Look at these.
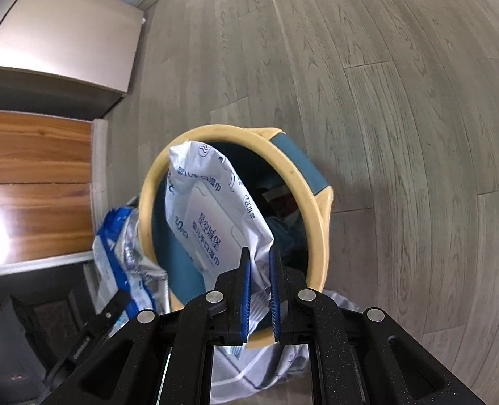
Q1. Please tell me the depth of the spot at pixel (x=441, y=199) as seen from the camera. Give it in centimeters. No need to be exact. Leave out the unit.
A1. 31

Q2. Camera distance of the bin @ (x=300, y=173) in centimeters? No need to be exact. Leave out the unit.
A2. 18

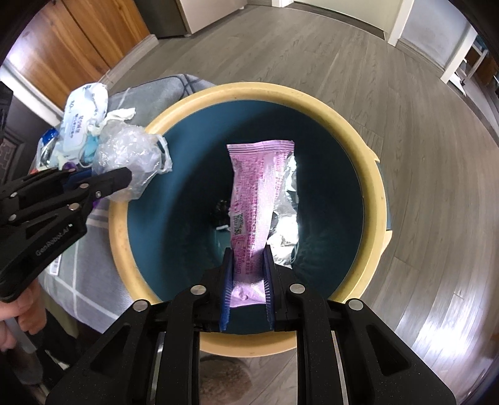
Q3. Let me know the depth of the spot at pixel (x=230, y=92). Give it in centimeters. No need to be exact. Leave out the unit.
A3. 18

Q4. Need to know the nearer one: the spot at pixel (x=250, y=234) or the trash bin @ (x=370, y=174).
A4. spot at pixel (x=250, y=234)

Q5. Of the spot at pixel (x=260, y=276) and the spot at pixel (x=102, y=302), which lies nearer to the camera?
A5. spot at pixel (x=260, y=276)

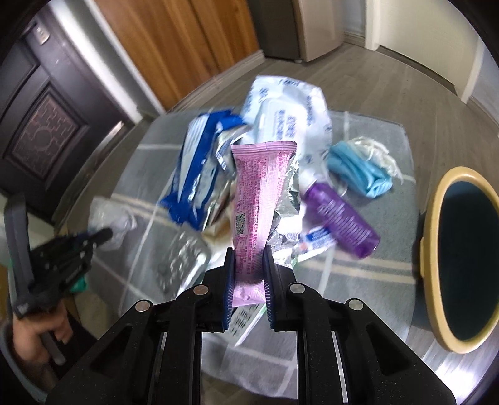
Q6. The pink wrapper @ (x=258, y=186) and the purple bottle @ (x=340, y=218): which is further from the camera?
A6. purple bottle

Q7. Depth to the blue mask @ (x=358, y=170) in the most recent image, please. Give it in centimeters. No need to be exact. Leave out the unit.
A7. 18

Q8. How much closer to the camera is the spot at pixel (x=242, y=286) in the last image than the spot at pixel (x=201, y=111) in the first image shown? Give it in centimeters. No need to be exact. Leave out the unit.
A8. 45

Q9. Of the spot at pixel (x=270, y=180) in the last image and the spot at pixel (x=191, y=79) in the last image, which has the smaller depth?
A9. spot at pixel (x=270, y=180) in the last image

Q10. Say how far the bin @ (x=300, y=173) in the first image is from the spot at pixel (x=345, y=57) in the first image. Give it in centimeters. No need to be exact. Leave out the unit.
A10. 37

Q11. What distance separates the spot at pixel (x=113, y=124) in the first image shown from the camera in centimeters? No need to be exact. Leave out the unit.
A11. 82

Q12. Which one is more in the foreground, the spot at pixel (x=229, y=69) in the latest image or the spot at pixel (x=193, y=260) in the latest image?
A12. spot at pixel (x=193, y=260) in the latest image

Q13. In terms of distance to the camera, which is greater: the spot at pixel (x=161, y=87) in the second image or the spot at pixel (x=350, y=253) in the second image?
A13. spot at pixel (x=161, y=87) in the second image

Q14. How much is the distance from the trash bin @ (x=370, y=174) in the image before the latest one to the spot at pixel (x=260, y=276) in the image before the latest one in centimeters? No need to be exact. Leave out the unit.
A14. 12

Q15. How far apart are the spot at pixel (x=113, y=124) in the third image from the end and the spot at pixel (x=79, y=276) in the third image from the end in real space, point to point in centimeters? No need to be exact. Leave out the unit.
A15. 99

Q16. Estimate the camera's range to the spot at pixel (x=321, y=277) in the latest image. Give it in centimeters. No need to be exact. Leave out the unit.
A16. 18

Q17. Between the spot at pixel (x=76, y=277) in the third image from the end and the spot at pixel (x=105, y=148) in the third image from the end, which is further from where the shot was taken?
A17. spot at pixel (x=76, y=277) in the third image from the end

